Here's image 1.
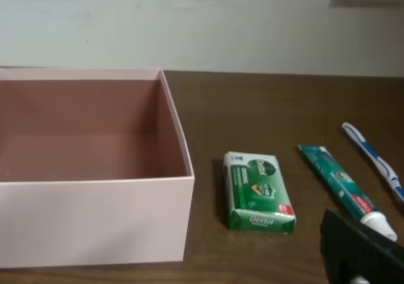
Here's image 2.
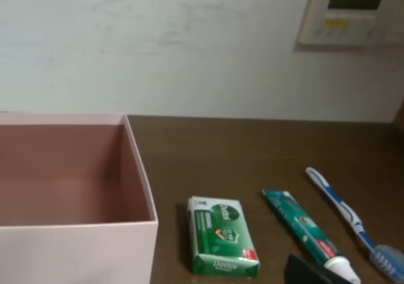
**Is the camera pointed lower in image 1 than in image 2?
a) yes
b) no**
a)

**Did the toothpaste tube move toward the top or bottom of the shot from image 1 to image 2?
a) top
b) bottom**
b)

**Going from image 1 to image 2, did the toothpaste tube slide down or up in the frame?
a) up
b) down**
b)

